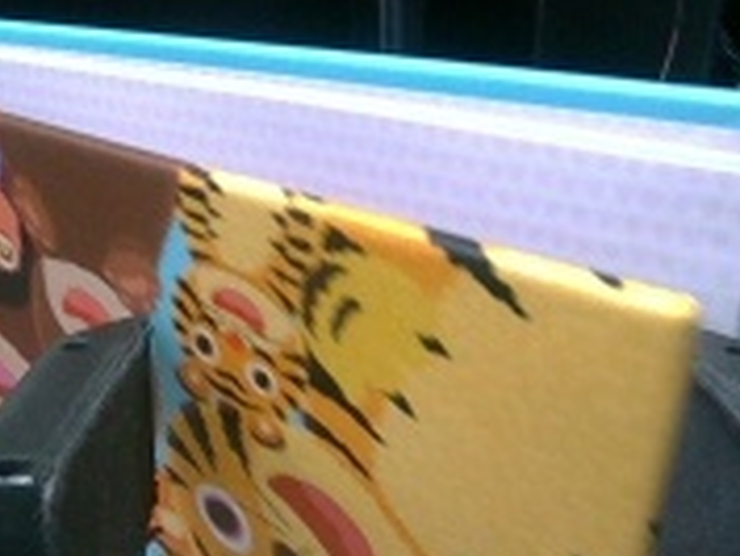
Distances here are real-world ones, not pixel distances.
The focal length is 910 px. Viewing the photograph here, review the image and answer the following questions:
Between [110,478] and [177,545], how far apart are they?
0.045 meters

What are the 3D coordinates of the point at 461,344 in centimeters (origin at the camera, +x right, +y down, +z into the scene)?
(0.7, 0.6, 7.6)

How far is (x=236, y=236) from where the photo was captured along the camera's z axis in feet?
0.286

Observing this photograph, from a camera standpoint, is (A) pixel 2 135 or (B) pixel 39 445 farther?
(A) pixel 2 135

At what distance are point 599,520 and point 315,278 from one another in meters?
0.032

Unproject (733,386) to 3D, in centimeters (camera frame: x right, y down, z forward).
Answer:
(3.0, 0.9, 7.8)

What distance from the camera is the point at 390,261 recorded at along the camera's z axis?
77 mm

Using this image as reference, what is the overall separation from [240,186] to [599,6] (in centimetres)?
149.8

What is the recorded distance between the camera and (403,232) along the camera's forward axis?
0.243 ft

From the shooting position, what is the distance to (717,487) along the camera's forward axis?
79mm

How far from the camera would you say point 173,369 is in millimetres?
87

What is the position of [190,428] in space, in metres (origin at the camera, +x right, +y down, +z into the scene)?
(-0.018, 0.015, 0.090)

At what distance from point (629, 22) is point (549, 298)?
150.4 cm

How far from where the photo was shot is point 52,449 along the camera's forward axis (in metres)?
0.067

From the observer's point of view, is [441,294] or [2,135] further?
[2,135]

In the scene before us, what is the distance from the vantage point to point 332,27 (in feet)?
5.118

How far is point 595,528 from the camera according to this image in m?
0.071

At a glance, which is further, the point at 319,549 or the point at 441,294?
the point at 319,549

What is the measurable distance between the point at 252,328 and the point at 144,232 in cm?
1.4

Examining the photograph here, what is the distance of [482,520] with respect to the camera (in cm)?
8.2

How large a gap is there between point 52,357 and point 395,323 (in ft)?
0.104
